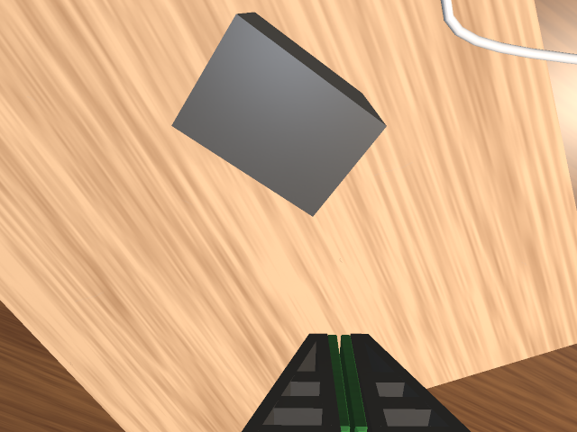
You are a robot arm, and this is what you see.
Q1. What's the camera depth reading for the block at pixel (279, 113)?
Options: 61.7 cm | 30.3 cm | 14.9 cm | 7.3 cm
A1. 14.9 cm

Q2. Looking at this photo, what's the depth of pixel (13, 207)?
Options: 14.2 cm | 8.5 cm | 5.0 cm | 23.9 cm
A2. 23.9 cm

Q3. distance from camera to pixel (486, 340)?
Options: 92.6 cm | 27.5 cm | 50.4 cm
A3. 27.5 cm

